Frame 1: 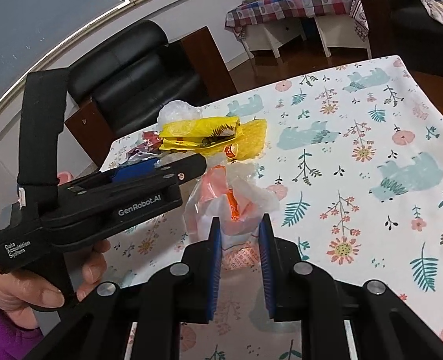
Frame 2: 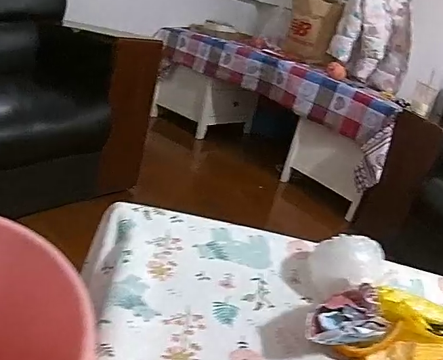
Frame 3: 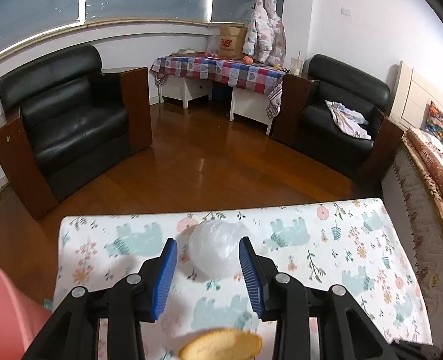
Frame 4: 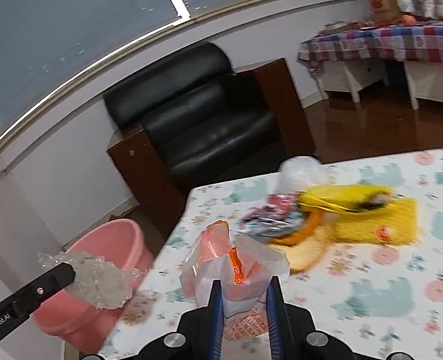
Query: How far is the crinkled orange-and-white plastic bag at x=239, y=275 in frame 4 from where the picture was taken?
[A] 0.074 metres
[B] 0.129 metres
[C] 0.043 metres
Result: B
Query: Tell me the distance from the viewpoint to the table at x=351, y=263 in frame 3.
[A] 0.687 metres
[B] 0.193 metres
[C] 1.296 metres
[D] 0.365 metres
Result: B
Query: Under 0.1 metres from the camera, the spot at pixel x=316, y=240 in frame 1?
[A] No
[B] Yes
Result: A
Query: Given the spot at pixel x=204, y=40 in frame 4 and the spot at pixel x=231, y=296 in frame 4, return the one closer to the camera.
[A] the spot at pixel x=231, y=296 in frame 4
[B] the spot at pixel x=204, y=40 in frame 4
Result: A
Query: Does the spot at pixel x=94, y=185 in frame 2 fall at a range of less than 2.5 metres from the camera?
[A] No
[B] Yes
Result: B
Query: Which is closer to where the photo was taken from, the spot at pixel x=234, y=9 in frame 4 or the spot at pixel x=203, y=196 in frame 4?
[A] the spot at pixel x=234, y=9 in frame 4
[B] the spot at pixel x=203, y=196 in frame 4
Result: B
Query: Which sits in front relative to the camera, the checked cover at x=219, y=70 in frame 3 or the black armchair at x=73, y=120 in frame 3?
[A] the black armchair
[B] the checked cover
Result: A
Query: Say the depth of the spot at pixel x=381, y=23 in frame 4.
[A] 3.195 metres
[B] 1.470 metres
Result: B
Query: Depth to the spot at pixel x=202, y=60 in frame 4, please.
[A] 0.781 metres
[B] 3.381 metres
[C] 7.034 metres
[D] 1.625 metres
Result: D
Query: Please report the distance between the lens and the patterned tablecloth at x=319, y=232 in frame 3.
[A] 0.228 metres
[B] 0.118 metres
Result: A
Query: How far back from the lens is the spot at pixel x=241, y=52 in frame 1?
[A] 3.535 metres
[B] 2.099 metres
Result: B
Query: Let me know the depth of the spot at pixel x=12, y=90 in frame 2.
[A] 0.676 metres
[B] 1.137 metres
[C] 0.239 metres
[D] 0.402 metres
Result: B
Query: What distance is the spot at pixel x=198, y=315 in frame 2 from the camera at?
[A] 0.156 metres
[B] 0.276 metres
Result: B
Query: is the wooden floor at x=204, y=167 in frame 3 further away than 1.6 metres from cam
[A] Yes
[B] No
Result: B
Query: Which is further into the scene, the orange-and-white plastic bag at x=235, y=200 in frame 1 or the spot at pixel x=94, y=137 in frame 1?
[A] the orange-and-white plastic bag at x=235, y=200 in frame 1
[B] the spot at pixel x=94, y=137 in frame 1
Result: B
